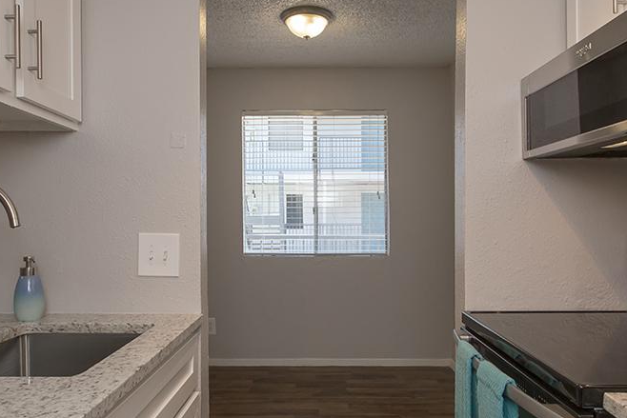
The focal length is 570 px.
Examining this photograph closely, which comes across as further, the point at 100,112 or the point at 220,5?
the point at 220,5

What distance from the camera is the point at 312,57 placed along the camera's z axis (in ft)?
14.6

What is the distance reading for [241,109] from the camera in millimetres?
4694

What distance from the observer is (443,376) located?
14.2ft

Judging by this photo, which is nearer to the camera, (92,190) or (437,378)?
(92,190)

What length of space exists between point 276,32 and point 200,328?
2550mm

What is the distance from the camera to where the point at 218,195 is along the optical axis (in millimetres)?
4681

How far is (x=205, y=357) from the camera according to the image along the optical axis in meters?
1.94

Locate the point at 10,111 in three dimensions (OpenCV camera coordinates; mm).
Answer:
(-828, -263, 1539)

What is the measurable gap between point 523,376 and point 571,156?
826 mm

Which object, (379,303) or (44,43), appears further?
(379,303)

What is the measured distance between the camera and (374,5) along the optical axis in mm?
3403

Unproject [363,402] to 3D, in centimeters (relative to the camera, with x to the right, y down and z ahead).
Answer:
(33, 129, 370)

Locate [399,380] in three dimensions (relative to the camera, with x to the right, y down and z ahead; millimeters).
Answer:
(646, 1297, 4226)

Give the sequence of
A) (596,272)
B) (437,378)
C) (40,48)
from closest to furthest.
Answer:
(40,48)
(596,272)
(437,378)

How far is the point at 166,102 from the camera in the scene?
6.18 ft

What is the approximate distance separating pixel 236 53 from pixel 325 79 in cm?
79

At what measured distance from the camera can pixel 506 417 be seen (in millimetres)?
1302

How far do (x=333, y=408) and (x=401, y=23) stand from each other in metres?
2.50

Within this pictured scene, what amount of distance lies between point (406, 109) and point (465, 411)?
11.2 feet

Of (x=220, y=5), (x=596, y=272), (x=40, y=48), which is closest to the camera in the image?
(x=40, y=48)

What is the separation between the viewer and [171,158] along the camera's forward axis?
73.8 inches

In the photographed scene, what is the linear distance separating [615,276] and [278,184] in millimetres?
3169
